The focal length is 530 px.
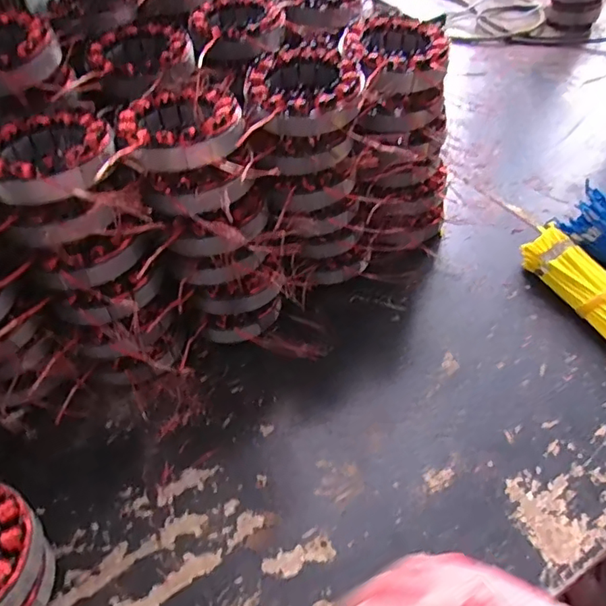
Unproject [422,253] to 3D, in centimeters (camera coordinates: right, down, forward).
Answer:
(11.8, -4.9, 52.0)

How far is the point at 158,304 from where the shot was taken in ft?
1.357

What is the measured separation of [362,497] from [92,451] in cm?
20.2

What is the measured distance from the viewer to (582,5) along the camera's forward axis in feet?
2.864

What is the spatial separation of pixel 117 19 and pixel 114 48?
0.104m

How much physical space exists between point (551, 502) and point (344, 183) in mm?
273

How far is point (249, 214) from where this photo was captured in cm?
39.4

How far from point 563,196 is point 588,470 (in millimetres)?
325

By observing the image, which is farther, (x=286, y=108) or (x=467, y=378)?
(x=467, y=378)

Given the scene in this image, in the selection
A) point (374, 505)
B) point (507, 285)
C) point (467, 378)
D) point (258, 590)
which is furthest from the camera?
point (507, 285)

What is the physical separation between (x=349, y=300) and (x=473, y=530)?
0.220 metres

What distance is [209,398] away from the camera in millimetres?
423

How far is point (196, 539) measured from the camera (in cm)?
34.6

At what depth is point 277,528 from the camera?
0.349 m

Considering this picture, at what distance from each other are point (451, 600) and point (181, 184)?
0.293 metres

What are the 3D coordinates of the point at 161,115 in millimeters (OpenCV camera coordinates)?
(-104, -138, 390)

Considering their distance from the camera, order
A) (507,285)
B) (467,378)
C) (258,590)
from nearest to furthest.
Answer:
(258,590), (467,378), (507,285)

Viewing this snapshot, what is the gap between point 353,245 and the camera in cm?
47.9

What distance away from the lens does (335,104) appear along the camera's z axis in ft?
1.212

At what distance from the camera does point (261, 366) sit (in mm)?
450

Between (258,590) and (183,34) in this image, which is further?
(183,34)

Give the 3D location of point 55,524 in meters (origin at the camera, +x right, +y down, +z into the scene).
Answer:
(-0.166, 0.148, 0.353)

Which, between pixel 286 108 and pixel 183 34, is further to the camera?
pixel 183 34
